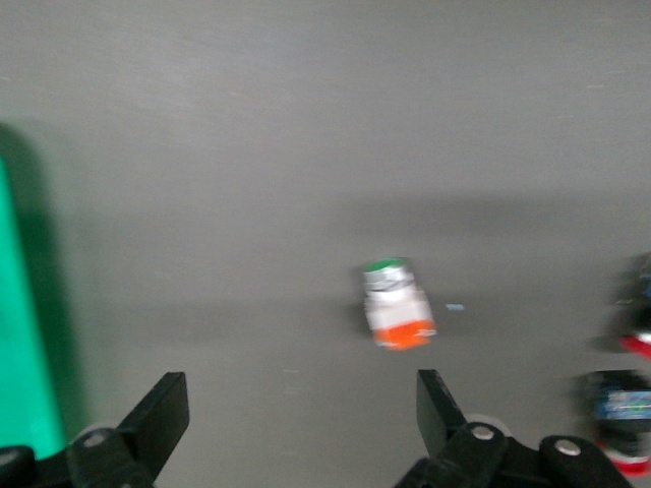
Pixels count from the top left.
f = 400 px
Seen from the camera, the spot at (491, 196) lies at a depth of 28.6 centimetres.
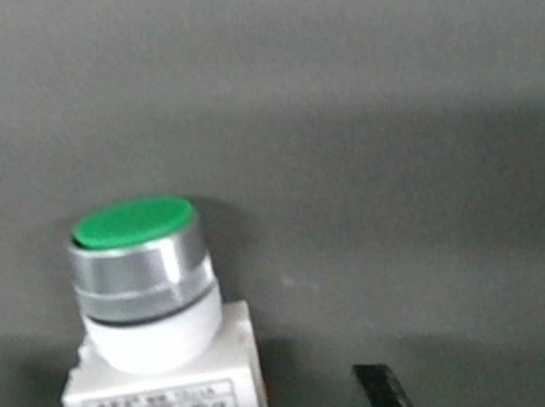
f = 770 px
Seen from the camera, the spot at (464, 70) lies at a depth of 16.2 centimetres.
